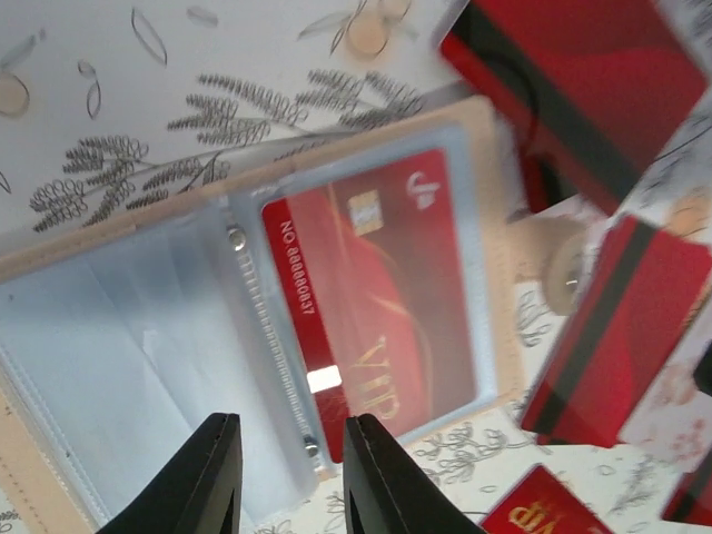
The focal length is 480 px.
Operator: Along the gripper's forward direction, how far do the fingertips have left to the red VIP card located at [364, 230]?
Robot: 0.051 m
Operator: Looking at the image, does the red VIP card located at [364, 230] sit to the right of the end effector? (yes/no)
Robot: Yes
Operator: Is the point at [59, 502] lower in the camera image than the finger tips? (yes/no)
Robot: Yes
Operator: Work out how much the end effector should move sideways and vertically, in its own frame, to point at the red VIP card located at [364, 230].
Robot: Right: 0.019 m, up: 0.025 m
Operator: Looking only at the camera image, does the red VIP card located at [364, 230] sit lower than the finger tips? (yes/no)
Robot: No
